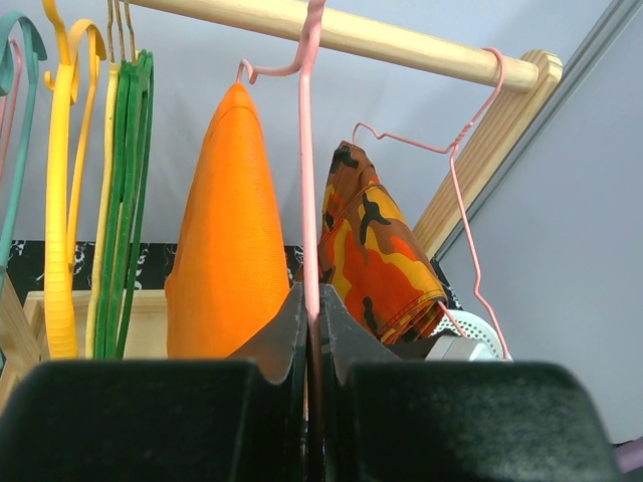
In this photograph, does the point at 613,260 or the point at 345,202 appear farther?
the point at 613,260

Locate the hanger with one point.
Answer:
(306, 151)

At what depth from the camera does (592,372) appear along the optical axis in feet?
2.282

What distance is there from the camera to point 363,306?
0.532 m

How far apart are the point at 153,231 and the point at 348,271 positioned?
0.453 meters

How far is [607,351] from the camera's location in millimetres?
674

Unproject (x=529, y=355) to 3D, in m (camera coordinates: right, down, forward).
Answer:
(0.431, 0.232, 0.809)

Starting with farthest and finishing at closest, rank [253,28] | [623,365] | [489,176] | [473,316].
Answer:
[473,316], [623,365], [489,176], [253,28]

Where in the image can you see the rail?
(402, 41)

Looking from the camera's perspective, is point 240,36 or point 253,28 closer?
point 253,28

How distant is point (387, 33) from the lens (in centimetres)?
31.8

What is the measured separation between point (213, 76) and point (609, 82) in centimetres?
67.5

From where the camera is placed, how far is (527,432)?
1.22 inches

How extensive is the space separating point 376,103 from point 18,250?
70.2cm

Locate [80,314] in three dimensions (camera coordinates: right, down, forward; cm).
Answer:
(-40.2, 11.7, 64.3)

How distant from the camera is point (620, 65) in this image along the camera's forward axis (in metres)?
0.666

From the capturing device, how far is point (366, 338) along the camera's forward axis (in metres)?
0.092

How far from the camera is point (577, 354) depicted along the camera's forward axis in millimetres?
720

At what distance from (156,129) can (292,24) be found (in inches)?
16.58
